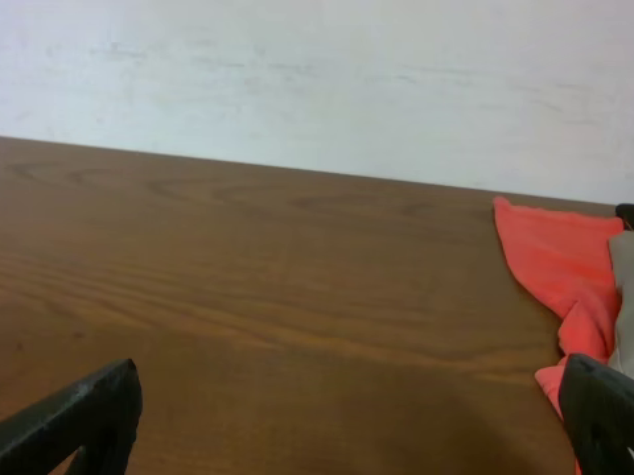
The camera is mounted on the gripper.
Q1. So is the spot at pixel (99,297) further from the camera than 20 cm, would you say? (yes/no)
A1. yes

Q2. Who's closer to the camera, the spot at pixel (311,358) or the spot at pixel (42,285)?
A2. the spot at pixel (311,358)

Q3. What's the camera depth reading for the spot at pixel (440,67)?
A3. 50.6 cm

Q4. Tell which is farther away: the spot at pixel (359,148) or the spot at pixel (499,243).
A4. the spot at pixel (359,148)

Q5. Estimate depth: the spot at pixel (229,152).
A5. 62.3 cm

